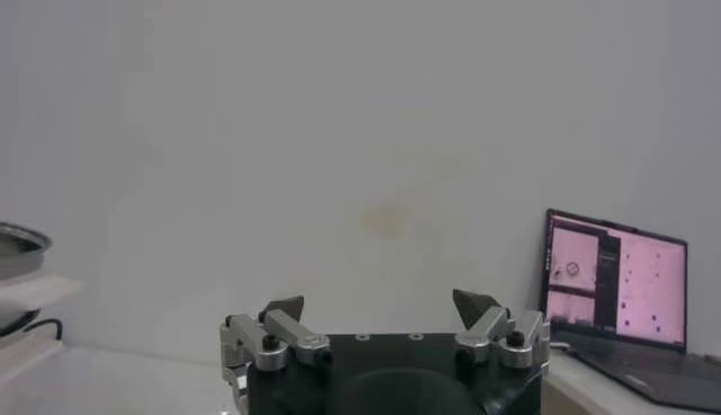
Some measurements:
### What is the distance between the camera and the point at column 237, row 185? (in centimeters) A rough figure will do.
66 cm

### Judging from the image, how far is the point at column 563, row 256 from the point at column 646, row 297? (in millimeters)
211 mm

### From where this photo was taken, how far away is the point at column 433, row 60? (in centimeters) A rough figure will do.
72 cm

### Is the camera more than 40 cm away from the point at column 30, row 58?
yes

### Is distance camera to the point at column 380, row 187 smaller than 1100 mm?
yes

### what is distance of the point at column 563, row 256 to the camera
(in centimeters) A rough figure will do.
77 cm

